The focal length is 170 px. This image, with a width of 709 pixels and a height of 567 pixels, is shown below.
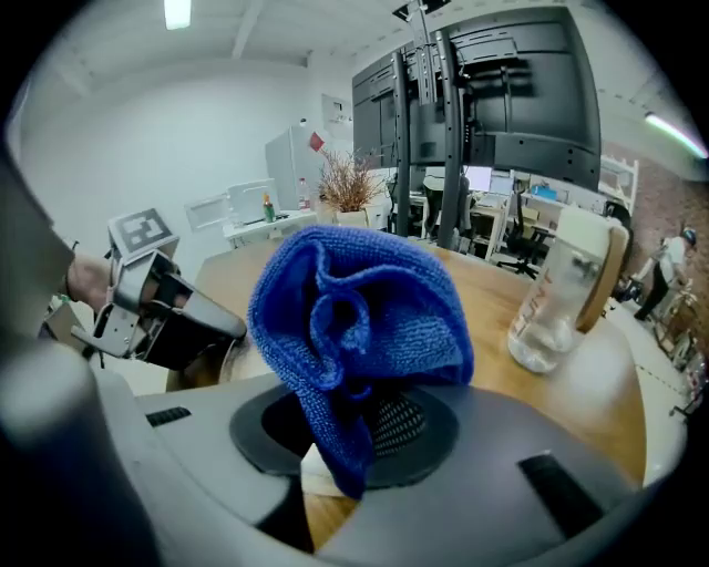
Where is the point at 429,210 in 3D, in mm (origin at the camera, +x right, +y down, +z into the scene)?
(961, -897, 1886)

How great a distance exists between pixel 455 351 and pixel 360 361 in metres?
0.045

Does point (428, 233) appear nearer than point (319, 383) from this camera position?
No

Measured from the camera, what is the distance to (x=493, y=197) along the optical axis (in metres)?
1.591

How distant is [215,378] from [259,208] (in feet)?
3.491

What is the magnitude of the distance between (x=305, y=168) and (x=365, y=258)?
168.5 centimetres

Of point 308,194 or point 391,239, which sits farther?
point 308,194

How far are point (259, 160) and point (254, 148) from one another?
140 mm

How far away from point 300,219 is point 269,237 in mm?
247

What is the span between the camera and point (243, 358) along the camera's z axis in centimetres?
16.3

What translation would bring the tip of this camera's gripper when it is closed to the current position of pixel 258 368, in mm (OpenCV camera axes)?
(-93, 38, 47)

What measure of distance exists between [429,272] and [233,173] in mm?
2135

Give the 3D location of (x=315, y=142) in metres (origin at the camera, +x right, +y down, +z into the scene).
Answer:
(-0.347, -1.317, 1.276)

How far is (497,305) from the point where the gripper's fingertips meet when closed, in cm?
25.7

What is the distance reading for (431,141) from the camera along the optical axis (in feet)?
1.635

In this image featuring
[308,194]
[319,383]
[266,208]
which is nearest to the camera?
[319,383]

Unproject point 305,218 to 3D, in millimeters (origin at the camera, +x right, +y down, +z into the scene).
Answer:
(-289, -394, 969)

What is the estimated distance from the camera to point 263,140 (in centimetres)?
135.1

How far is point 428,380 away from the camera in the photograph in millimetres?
75

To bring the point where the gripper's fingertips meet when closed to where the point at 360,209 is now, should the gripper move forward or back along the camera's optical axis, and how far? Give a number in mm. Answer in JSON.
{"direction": "forward", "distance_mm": 404}

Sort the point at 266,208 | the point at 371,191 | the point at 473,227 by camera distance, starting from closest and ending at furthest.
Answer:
the point at 371,191, the point at 266,208, the point at 473,227

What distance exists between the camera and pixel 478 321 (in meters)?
0.190

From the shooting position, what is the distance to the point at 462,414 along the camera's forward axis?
0.149ft

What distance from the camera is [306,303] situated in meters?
0.078

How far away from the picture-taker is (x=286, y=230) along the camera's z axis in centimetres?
104.1

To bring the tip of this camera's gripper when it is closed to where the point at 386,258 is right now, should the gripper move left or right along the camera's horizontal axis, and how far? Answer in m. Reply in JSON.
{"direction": "right", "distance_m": 0.021}

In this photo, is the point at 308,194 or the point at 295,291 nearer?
the point at 295,291
